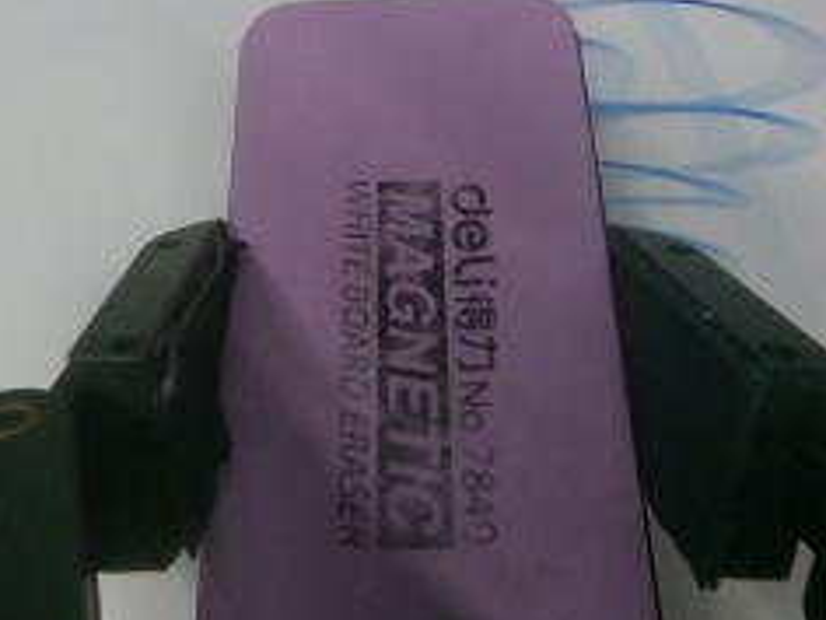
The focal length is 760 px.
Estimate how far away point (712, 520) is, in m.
0.071
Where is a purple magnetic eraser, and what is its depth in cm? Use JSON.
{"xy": [425, 534], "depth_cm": 7.6}
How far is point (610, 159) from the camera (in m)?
0.134
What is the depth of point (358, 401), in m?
0.082
